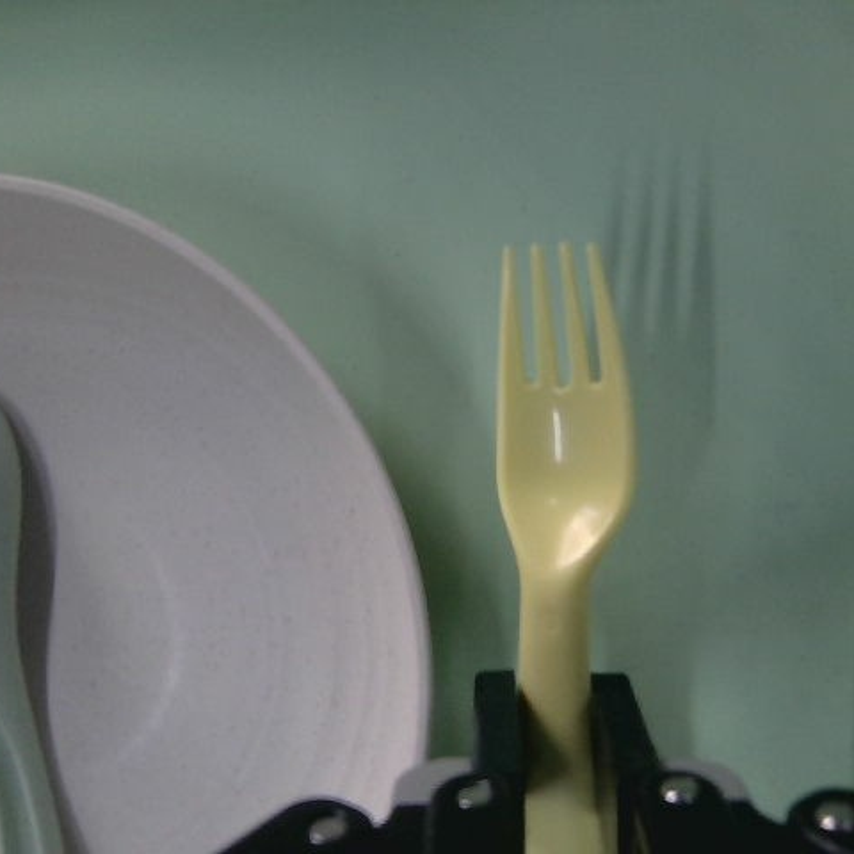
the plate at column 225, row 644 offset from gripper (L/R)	73 mm left.
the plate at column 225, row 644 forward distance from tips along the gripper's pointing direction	27 mm.
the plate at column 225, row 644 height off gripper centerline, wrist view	6 mm up.
